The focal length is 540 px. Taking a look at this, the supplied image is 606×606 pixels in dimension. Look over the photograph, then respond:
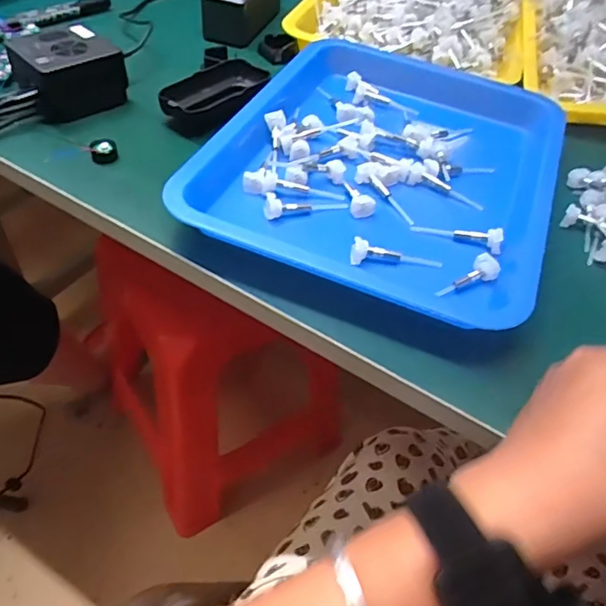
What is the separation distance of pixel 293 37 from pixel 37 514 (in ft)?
2.886

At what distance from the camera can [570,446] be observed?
0.217 meters

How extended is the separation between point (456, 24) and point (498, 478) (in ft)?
1.772

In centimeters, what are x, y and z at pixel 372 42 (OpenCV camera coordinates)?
(7.7, -28.9, 60.0)

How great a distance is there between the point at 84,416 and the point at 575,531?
104.8 centimetres

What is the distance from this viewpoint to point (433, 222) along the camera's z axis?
0.467 meters

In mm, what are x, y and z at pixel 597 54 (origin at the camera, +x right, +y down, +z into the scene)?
(304, -256, 558)

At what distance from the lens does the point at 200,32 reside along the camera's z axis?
62.0 cm

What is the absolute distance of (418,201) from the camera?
46.4cm

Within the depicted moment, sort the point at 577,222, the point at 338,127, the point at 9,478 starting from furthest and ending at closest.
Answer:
the point at 9,478 > the point at 338,127 > the point at 577,222

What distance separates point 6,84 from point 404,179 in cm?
38.3

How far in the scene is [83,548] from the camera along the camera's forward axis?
955 millimetres

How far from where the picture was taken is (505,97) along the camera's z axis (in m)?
0.523

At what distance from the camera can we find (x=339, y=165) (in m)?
0.442

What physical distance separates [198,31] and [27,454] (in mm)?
769

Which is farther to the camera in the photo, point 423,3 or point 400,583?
point 423,3

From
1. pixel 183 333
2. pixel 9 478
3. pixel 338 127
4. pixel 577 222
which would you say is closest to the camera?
pixel 577 222

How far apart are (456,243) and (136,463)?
799mm

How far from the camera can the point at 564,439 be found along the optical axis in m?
0.220

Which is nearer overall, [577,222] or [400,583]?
[400,583]

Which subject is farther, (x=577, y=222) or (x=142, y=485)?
(x=142, y=485)

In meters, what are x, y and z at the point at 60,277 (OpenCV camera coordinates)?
(-0.487, -0.052, 1.088)

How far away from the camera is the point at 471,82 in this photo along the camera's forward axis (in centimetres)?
53.5
